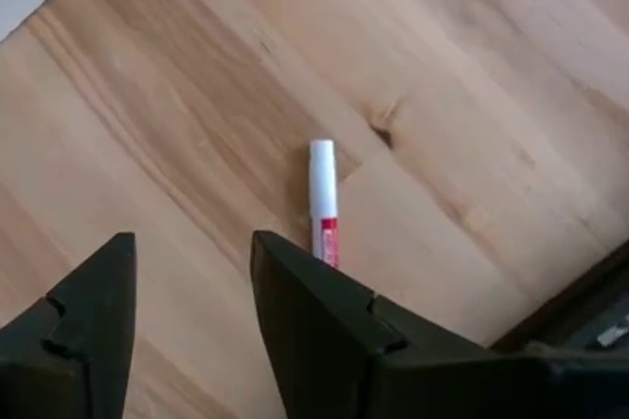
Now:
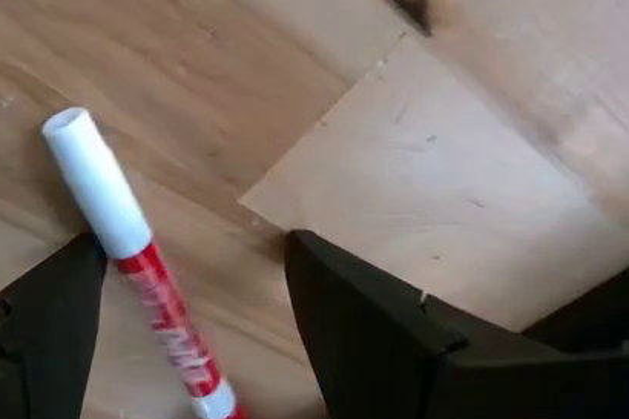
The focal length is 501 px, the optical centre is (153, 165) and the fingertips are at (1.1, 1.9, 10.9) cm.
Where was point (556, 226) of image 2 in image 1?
[472, 271]
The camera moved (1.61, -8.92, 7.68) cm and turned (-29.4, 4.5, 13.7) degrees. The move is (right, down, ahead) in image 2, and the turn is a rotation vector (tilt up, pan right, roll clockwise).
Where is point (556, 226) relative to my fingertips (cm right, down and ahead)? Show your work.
In image 1: (472, 271)
Lens distortion: small
Without the rotation = (472, 271) rotated by (29.4, -4.5, -13.7) degrees = (422, -67)
Parallax in y = -67 − 226 = -293 px
Pixels from centre = -67 − 165 = -232 px
Depth = (focal length × move down − pixels from centre × move ahead) ÷ parallax = (501 × (-8.92) − (-232) × 7.68) ÷ (-293) = (-4468.92 − (-1781.76)) ÷ (-293) = -2687.16 ÷ (-293) = 9.2 cm
Right of the camera = (x − centre x) × depth ÷ focal length = (556 − 153) × 9.2 ÷ 501 = 7.4 cm
Down from the camera = (y − centre y) × depth ÷ focal length = (226 − 165) × 9.2 ÷ 501 = 1.1 cm
From the fingertips = (right, down, depth) − fingertips = (7.4, 1.1, 9.2) − (1.1, 1.9, 10.9) = (6.3, -0.8, -1.7) cm
If I closed now, would that point be between the fingertips? no
